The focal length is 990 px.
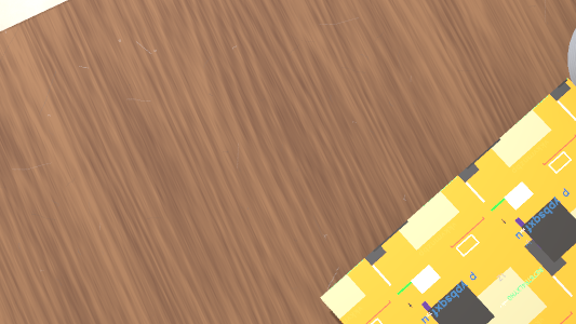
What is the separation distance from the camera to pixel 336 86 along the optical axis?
0.464 m

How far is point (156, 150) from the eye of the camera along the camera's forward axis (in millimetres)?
462

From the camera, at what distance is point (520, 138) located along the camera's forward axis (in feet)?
1.461

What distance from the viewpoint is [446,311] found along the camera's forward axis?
43.2cm

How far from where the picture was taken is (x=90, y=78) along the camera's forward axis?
18.50 inches

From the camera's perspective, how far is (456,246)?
437mm

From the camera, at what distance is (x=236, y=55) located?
469 millimetres
